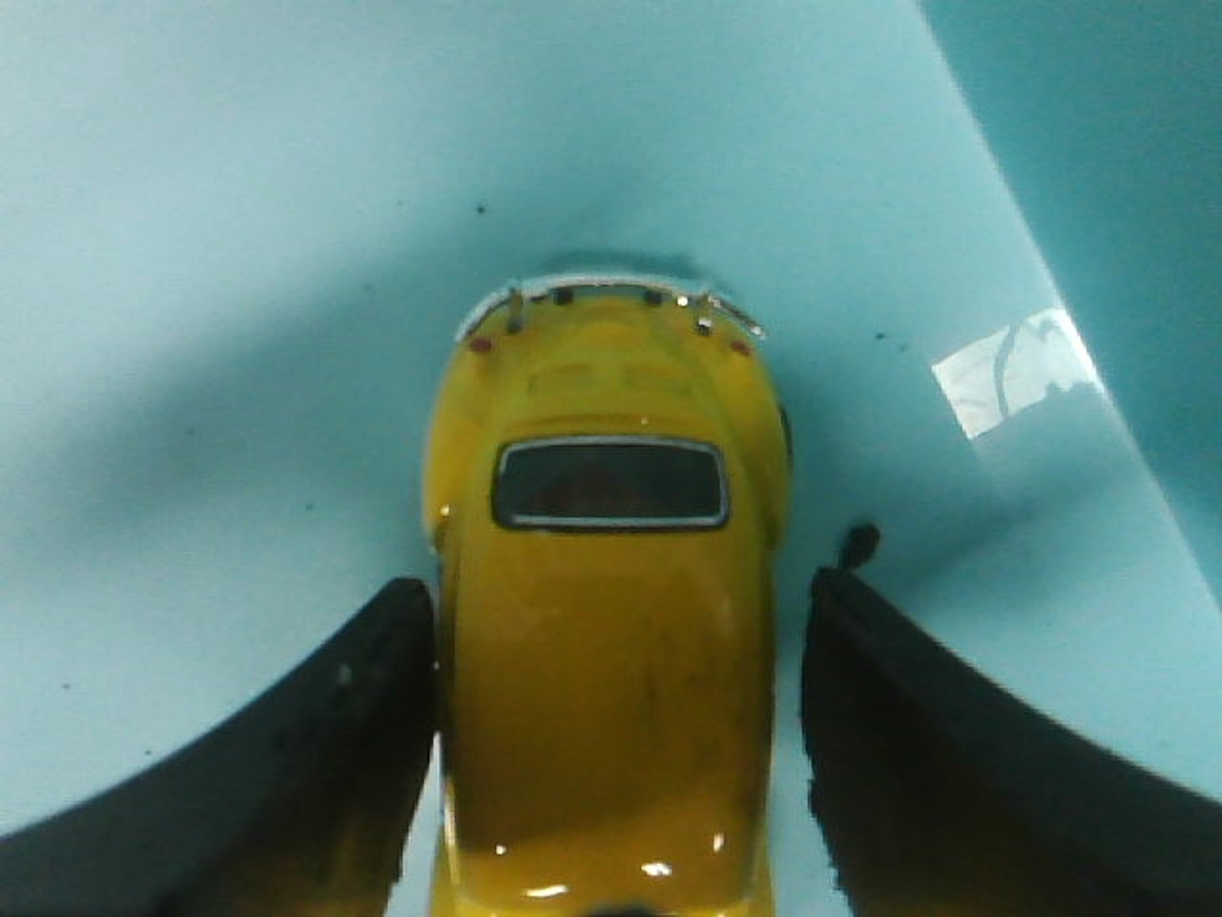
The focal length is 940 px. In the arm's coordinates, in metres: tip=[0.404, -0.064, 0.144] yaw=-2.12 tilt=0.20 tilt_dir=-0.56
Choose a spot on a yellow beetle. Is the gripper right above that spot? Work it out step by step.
Yellow beetle: at (606, 629)
Going straight down, the gripper lands at: (609, 688)
Gap right in the image ≈ -0.001 m
Gap up in the image ≈ 0.013 m
Image right, in the arm's axes = (cos(yaw), sin(yaw)) = (cos(-2.12), sin(-2.12)) = (-0.522, -0.853)
Image up, in the arm's axes = (-sin(yaw), cos(yaw)) = (0.853, -0.522)
Move = gap right × image right + gap up × image up = -0.001 × (-0.522, -0.853) + 0.013 × (0.853, -0.522) = (0.012, -0.006) m
New position = tip + move = (0.404, -0.064) + (0.012, -0.006) = (0.416, -0.070) m
Length of the move = √(0.012² + (-0.006)²) = 0.013 m
Lined up (within 0.02 m)? 0.013 < 0.02, so yes
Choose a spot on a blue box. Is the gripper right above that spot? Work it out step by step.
Blue box: at (228, 228)
Going straight down, the gripper lands at: (609, 688)
Gap right in the image ≈ -0.053 m
Gap up in the image ≈ 0.054 m
Image right, in the arm's axes = (cos(yaw), sin(yaw)) = (cos(-2.12), sin(-2.12)) = (-0.522, -0.853)
Image up, in the arm's axes = (-sin(yaw), cos(yaw)) = (0.853, -0.522)
Move = gap right × image right + gap up × image up = -0.053 × (-0.522, -0.853) + 0.054 × (0.853, -0.522) = (0.074, 0.017) m
New position = tip + move = (0.404, -0.064) + (0.074, 0.017) = (0.478, -0.047) m
Length of the move = √(0.074² + 0.017²) = 0.076 m
Lined up (within 0.02 m)? 0.076 ≥ 0.02, so no
